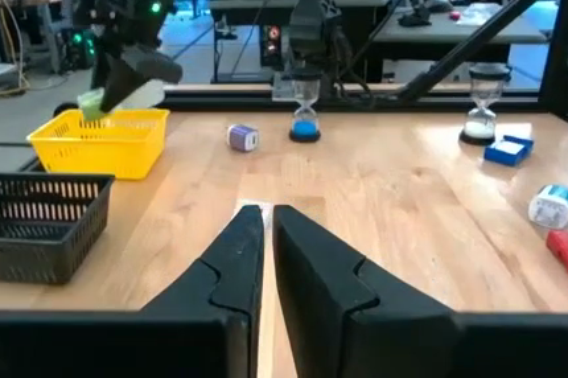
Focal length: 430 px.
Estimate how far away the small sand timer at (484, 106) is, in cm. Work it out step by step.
Actual size ≈ 10.4 cm
Opposite edges: (479, 144), (490, 64)
Size in the image = √((490 - 479)² + (144 - 64)²) = 81 px
Depth = focal length · actual size / size in the image = 430 · 10.4 / 81 = 55.2 cm
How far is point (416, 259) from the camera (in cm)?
36.2
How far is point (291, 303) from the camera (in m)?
0.089
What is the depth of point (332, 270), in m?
0.070
